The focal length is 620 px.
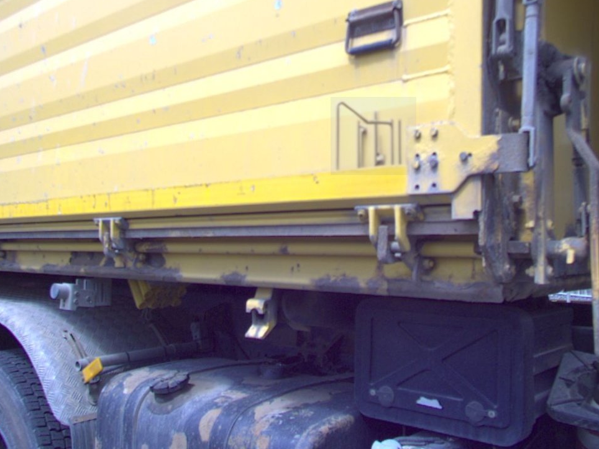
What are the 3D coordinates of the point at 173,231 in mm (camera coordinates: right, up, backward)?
(-317, -18, -1541)

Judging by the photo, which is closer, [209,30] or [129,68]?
[209,30]

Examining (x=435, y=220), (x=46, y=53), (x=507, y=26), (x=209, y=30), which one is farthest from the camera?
(x=46, y=53)

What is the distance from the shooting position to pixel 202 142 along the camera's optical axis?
1882 mm

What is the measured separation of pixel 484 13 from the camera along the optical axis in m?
1.11

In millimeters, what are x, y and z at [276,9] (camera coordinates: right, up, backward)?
(-52, 468, -1401)

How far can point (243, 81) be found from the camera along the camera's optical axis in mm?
1838

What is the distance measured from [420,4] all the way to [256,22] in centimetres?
43

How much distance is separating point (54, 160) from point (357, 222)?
90cm

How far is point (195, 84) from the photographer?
1881 millimetres

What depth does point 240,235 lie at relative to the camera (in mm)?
1538

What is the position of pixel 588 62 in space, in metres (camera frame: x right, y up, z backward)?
(0.59, 0.32, -1.28)

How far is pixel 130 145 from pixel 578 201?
51.2 inches

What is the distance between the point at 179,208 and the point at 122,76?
1.18ft

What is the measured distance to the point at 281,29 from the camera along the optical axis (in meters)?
1.40

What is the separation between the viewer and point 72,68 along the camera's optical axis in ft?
5.35

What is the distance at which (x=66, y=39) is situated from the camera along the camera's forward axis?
5.27 feet

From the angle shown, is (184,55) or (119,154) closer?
(184,55)

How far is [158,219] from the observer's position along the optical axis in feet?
5.23

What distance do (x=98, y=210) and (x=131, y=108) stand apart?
1.07 feet

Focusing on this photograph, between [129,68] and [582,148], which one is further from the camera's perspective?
[129,68]

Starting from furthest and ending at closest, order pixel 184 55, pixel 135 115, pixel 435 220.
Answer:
pixel 135 115, pixel 184 55, pixel 435 220

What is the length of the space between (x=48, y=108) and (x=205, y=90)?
452 millimetres
